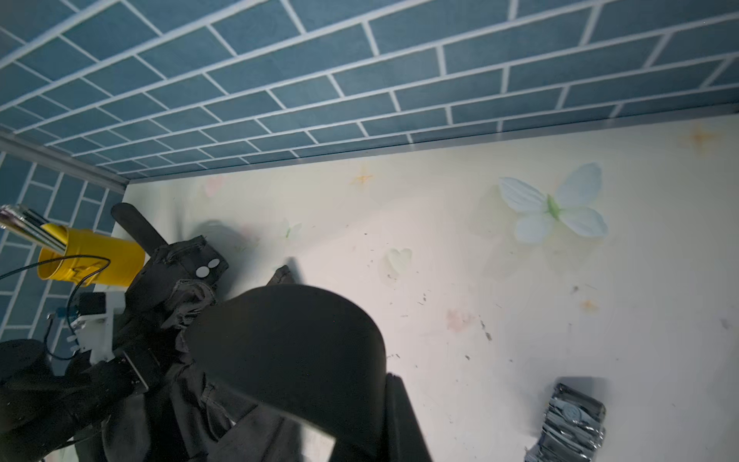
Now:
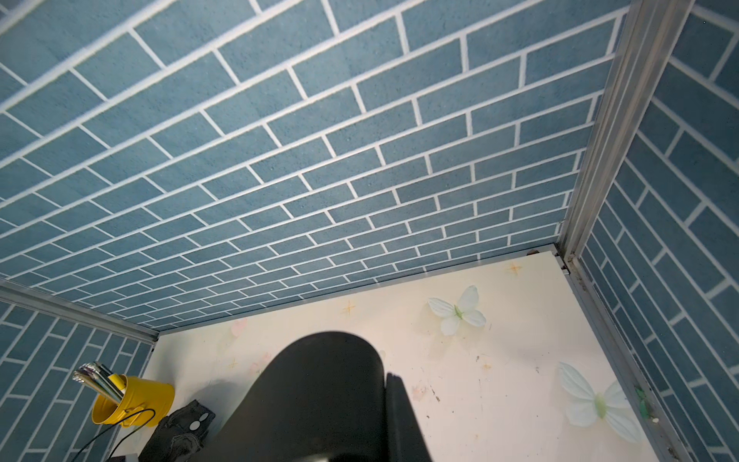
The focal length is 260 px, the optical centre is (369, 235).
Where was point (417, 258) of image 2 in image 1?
[497, 97]
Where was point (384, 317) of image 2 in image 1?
[416, 199]
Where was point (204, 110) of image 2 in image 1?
out of view
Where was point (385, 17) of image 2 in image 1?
out of view
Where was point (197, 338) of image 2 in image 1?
[166, 194]
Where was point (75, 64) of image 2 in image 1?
out of view
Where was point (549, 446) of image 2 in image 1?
[682, 454]
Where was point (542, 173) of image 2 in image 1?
out of view
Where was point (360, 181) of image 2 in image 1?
out of view
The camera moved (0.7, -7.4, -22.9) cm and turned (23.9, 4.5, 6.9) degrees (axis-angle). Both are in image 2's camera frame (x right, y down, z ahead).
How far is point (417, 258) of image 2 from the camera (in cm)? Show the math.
Match in image 1: (497, 97)
Lens distortion: small, but non-square pixels can throw off triangulation
Depth ~ 58.2 cm
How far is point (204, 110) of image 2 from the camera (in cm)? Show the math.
Match in image 1: out of view, so can't triangulate
Depth ~ 32.5 cm
